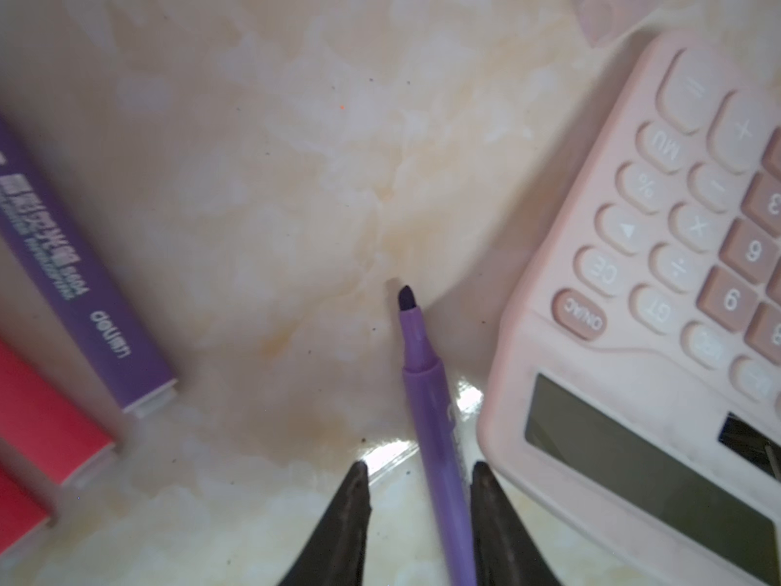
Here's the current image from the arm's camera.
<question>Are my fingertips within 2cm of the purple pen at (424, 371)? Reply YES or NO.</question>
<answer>NO</answer>
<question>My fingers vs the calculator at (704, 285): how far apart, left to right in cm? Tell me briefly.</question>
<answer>From here, 9.3cm right.</answer>
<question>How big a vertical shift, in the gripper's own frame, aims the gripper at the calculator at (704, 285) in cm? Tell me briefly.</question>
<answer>It's 4.3cm up.</answer>
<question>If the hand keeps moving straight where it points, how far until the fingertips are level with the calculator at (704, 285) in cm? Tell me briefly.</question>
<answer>3.2cm more.</answer>
